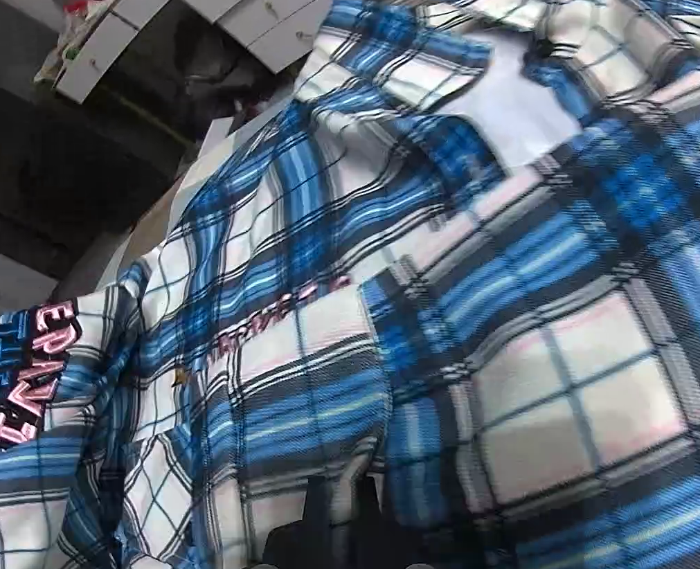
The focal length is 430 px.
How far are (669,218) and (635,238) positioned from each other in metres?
0.01

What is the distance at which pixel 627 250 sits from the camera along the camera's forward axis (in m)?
0.10

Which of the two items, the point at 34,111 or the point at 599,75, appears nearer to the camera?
the point at 599,75

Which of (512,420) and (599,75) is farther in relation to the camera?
(599,75)

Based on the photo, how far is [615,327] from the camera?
3.67 inches

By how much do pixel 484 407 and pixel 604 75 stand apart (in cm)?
13.4

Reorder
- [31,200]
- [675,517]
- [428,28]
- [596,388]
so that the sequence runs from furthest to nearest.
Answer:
[31,200]
[428,28]
[596,388]
[675,517]

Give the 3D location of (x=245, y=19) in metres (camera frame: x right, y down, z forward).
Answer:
(-0.311, -0.861, 1.140)

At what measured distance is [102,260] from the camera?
209.4cm

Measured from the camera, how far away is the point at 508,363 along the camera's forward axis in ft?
0.35

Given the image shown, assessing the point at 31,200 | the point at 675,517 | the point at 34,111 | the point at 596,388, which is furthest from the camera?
the point at 31,200

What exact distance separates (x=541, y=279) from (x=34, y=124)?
1841mm

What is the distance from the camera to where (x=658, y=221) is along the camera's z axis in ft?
0.32

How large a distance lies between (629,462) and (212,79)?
1636 millimetres

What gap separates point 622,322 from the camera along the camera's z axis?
0.09 metres

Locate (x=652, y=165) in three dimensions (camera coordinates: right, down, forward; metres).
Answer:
(0.089, -0.041, 0.102)

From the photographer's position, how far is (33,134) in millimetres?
1303

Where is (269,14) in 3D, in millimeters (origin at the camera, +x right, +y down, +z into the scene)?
(-236, -869, 1138)

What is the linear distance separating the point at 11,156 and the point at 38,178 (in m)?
0.18

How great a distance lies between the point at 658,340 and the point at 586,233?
0.04m

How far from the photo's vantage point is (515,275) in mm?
116

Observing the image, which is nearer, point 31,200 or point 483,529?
point 483,529

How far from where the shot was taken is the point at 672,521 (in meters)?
0.06
